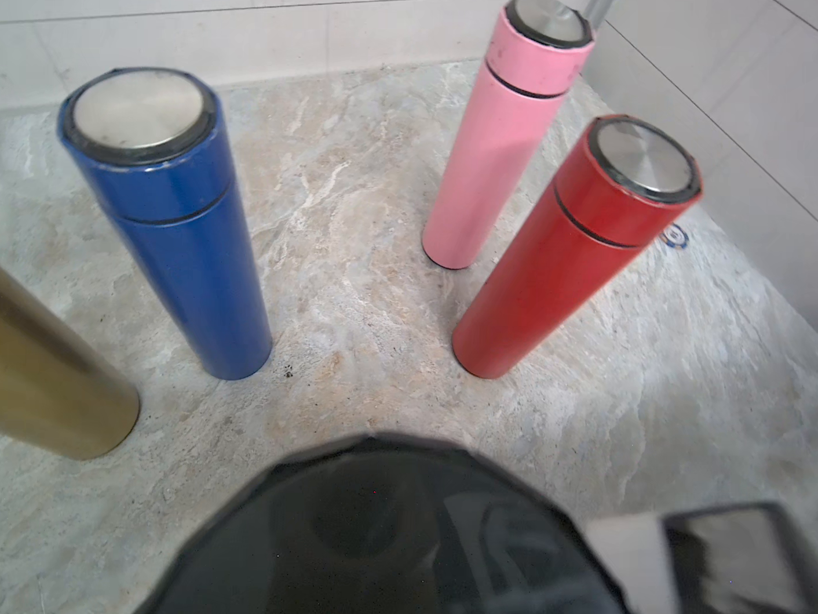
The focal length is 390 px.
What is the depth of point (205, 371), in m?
0.333
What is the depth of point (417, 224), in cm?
44.3
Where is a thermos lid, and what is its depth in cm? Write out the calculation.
Position in the image: (541, 17)
Edge pixels: (509, 2), (590, 41)
Span in pixels = √((590 - 509)² + (41 - 2)²) = 90 px
Real span ≈ 5.6 cm
Distance from the camera = focal length · real span / span in pixels = 390 · 5.6 / 90 = 24.3 cm
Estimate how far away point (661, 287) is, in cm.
45.1
